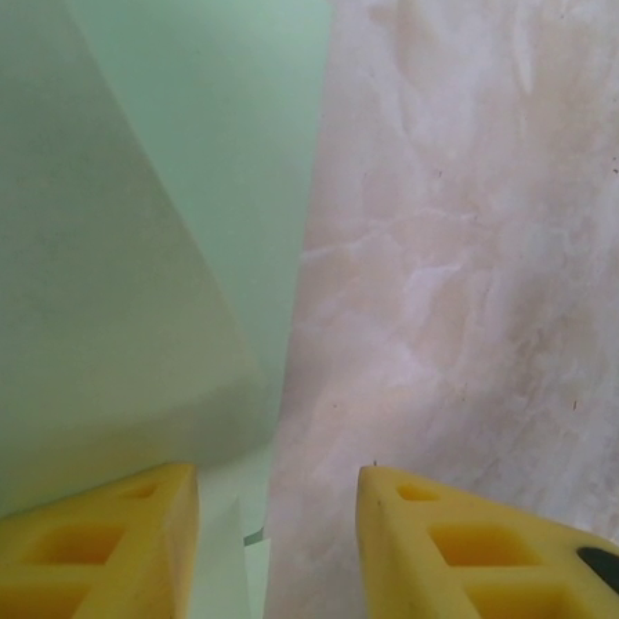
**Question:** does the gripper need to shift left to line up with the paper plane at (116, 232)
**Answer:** Yep

